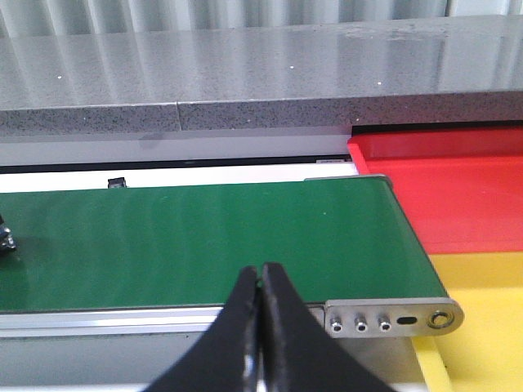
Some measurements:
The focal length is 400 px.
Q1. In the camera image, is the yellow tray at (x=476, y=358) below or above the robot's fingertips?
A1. The yellow tray at (x=476, y=358) appears below the robot's fingertips in the camera image.

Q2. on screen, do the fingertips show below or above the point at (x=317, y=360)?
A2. In the photo, the fingertips are above the point at (x=317, y=360).

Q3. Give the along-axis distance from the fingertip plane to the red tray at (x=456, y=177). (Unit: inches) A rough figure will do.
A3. Measured along the approach axis, the fingertips are short of the red tray at (x=456, y=177) by 14 inches.

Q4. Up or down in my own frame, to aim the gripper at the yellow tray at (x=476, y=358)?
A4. To aim directly at the yellow tray at (x=476, y=358), the end effector must shift, in its own frame, down.

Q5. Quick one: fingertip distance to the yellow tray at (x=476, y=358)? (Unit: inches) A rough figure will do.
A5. The yellow tray at (x=476, y=358) sits 9 inches from the gripper's fingertips.

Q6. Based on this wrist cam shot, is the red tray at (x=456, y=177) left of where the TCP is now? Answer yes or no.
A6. No

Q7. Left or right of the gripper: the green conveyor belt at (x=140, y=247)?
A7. To line up with the green conveyor belt at (x=140, y=247), the gripper must shift left.

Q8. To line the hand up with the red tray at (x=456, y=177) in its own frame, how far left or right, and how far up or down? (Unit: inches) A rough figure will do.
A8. The sideways and vertical offset from the gripper's axis to the red tray at (x=456, y=177) is 9 inches to the right and 4 inches down.

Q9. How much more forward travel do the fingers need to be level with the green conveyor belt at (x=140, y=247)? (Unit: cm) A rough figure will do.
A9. Counting only the direction the gripper points, the green conveyor belt at (x=140, y=247) is ahead of the jaw tips by 17 centimeters.

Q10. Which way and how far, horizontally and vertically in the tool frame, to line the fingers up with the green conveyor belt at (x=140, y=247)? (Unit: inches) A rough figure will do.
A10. The sideways and vertical offset from the gripper's axis to the green conveyor belt at (x=140, y=247) is 4 inches to the left and 3 inches down.

